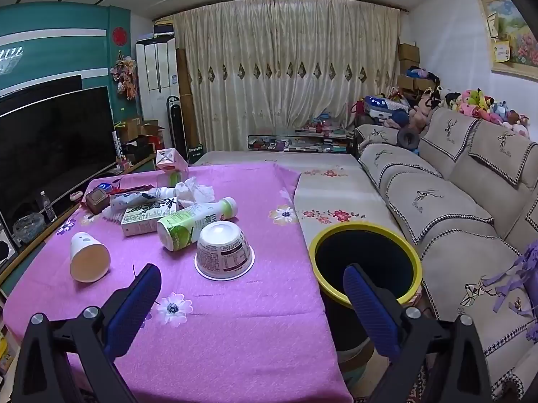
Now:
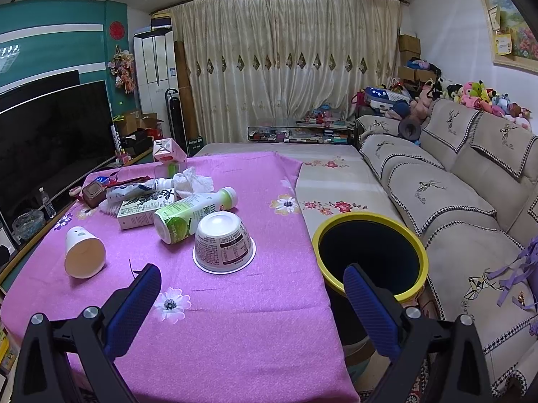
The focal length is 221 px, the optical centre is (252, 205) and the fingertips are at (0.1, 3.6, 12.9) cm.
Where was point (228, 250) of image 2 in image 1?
[228, 258]
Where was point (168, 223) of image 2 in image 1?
[171, 231]
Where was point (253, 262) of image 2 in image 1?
[252, 270]
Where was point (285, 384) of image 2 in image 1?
[281, 384]
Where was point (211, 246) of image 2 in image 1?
[212, 254]
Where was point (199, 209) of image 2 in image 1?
[201, 218]
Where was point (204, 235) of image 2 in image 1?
[206, 243]
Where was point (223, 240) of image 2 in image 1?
[223, 248]
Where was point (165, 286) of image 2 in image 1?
[168, 291]
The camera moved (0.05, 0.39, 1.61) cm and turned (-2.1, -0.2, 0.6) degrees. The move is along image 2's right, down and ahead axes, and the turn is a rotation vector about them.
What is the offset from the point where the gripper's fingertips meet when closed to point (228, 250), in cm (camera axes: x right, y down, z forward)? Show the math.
In image 1: (228, 258)
Lens distortion: small
With the camera's turn undone = (228, 258) rotated by (2.1, 0.2, -0.6) degrees = (229, 250)
Shift in x = 229 − 228 = 1 px, too small to triangulate
Estimated depth ≈ 27.6 cm
Right of the camera ≈ -3.1 cm
Down from the camera ≈ 5.8 cm
Offset = (right, down, depth) − fingertips = (-3.1, 5.8, 27.6) − (0.1, 3.6, 12.9) = (-3.2, 2.2, 14.7) cm
Between the fingers? no
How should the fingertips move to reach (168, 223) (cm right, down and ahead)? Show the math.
In image 1: (171, 231)
Lens distortion: small
With the camera's turn undone = (171, 231) rotated by (2.1, 0.2, -0.6) degrees = (172, 224)
Shift in x = 172 − 168 = 4 px, too small to triangulate
Estimated depth ≈ 30.0 cm
Right of the camera ≈ -12.1 cm
Down from the camera ≈ 2.6 cm
Offset = (right, down, depth) − fingertips = (-12.1, 2.6, 30.0) − (0.1, 3.6, 12.9) = (-12.2, -1.0, 17.1) cm
Between the fingers? no
